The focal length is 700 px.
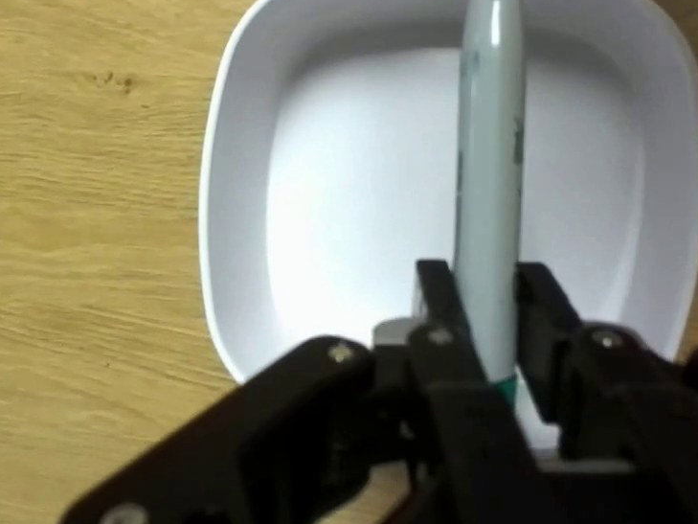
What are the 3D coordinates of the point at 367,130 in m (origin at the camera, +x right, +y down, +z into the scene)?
(0.008, -0.059, 0.316)

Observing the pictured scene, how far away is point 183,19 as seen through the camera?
12.90 inches

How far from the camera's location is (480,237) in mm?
157

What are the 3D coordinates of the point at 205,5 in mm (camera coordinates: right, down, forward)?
(-67, -120, 325)

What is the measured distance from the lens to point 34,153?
0.351 meters

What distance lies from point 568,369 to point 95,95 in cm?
28.5

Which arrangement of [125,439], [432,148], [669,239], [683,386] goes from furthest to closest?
[125,439], [432,148], [669,239], [683,386]

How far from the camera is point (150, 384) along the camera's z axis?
0.360 meters

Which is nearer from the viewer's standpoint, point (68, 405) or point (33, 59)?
point (33, 59)

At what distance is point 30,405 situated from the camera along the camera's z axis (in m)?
0.377

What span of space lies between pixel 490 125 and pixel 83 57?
0.836 ft

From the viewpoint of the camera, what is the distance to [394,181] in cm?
31.6

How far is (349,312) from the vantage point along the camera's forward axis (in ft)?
1.075

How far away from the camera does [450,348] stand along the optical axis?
127 millimetres

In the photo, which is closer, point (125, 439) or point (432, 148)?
point (432, 148)

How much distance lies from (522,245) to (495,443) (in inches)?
8.80

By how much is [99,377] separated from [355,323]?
0.142 meters

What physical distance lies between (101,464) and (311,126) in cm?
21.1

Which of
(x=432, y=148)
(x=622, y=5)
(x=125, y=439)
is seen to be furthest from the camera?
(x=125, y=439)

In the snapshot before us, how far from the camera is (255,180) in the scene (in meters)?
0.314

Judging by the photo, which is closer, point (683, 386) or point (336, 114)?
point (683, 386)

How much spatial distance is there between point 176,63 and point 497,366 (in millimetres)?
239

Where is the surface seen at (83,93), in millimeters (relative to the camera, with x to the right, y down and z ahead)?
(-130, -83, 342)
